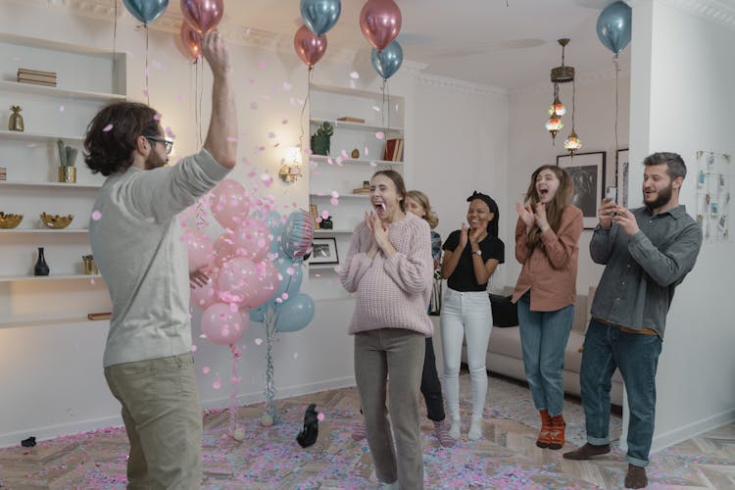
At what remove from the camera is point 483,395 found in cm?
343

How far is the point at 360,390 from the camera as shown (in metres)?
2.46

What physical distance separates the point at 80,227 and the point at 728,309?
426 cm

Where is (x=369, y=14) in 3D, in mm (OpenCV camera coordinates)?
(15, -1401, 3598)

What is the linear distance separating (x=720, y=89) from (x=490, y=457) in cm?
265

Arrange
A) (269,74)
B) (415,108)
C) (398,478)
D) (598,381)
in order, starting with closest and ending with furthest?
(398,478) → (598,381) → (269,74) → (415,108)

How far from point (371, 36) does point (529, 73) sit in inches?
105

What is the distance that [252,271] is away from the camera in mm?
3205

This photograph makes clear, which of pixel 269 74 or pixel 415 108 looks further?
pixel 415 108

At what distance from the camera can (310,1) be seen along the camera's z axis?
343cm

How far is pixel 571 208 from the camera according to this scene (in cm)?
327

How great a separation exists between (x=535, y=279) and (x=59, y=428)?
2.90 meters

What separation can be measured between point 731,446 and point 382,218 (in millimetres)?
2557

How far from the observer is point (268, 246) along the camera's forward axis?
3.35m

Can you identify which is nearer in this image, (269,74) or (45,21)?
(45,21)

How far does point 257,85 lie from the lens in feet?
14.6

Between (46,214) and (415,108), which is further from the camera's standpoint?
(415,108)

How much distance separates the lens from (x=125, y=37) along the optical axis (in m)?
3.93

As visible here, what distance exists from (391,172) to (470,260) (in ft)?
3.32

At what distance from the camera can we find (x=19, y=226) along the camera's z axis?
147 inches

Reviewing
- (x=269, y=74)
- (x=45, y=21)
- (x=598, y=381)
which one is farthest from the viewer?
(x=269, y=74)

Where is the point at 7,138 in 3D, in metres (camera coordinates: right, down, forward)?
(-2.26, -0.67, 3.72)

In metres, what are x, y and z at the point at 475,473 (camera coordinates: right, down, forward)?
(0.55, 1.16, 3.01)
